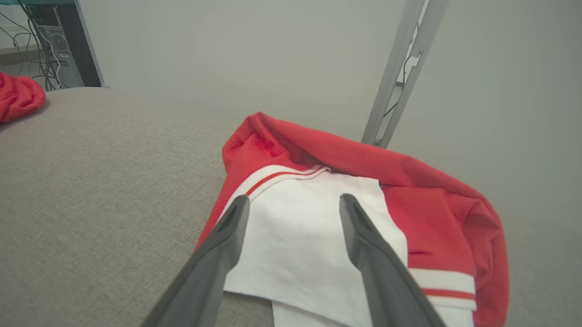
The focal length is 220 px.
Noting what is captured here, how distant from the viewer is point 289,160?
0.185m

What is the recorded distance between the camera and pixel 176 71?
0.689 meters

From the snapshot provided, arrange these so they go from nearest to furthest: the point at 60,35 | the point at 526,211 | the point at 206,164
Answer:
the point at 206,164 → the point at 526,211 → the point at 60,35

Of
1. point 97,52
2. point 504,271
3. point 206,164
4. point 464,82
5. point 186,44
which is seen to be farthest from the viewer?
point 97,52

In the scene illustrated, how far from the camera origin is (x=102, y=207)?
0.631 ft

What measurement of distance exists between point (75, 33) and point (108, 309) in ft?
5.546

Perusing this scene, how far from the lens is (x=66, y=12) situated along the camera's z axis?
3.434ft

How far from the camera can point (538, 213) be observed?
0.522 m

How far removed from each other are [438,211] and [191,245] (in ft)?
0.575

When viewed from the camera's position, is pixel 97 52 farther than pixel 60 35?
No

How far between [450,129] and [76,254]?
2.169 feet

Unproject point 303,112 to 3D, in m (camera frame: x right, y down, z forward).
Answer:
(0.034, -0.192, 0.617)

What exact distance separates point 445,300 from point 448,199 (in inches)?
2.84

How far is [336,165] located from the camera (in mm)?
182

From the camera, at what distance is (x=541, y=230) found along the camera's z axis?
0.262m

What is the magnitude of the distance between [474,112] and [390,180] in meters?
0.470

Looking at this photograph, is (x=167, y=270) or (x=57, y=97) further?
(x=57, y=97)

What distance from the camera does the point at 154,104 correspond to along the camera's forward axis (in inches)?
16.59

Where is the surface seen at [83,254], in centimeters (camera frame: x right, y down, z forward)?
(-15.0, 5.3, 15.7)

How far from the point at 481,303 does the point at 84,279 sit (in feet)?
0.829

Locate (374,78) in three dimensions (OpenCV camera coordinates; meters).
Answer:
(0.195, -0.240, 0.516)

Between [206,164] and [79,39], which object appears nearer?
[206,164]

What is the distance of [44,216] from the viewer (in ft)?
0.585
